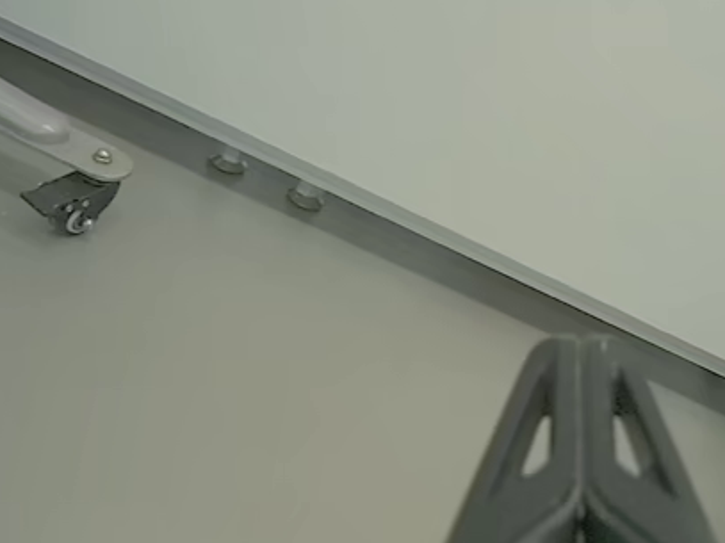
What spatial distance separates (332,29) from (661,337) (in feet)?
1.492

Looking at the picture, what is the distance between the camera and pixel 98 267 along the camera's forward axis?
2.640 feet

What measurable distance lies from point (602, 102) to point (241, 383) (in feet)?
1.323

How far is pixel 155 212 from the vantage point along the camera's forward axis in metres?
0.883

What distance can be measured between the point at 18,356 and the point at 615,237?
531 millimetres

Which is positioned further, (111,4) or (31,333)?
(111,4)

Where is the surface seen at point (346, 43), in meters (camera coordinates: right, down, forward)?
(-0.011, -0.204, 0.814)

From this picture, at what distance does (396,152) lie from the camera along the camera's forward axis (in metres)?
0.861

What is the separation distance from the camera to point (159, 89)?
2.905ft

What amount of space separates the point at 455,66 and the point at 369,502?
0.391 m

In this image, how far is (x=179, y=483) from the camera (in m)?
0.666

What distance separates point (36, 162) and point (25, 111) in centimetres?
4.2

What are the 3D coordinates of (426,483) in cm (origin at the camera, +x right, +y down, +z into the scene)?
(5.5, 17.9, 73.6)

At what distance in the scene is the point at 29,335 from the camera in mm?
727

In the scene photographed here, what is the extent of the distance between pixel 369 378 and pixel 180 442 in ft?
0.602

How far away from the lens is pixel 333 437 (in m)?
0.745

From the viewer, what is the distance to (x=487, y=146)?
2.733 feet

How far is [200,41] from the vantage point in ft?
2.782

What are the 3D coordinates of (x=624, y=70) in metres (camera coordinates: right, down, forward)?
(0.233, -0.181, 0.760)
